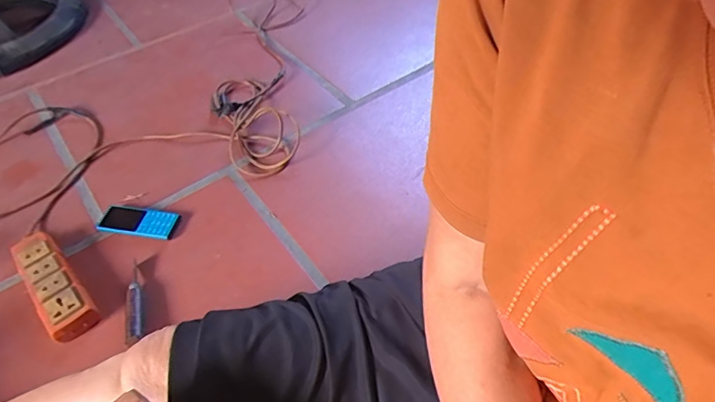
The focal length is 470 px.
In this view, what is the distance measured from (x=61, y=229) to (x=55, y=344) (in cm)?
22.5

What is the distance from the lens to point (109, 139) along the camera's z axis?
93.2cm

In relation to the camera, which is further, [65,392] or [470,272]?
[65,392]

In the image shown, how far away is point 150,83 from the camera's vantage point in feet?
3.571

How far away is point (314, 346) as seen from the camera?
1.488 ft

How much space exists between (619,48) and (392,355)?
1.104 feet

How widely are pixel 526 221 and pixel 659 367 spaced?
0.321 feet

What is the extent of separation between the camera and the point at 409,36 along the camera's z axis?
112.7 cm

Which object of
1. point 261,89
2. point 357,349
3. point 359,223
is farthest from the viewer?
point 261,89

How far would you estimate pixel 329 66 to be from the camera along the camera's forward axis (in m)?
1.080

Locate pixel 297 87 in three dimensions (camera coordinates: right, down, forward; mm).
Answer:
(-129, -245, 1025)

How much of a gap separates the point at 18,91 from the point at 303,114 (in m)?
0.670

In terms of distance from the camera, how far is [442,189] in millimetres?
302

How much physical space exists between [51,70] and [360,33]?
29.35 inches

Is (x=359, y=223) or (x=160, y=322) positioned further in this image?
(x=359, y=223)

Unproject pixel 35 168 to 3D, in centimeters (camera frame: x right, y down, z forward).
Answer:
(-64.9, -6.5, 95.4)

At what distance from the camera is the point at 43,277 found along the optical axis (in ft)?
2.279

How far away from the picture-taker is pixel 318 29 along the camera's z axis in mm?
1185

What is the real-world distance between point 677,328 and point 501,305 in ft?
0.316

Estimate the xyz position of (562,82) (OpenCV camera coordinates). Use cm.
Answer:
(8.7, -5.0, 20.1)

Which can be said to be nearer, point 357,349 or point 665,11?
point 665,11

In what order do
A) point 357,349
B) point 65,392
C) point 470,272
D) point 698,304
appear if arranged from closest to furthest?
point 698,304 < point 470,272 < point 357,349 < point 65,392

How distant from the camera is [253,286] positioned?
711 mm
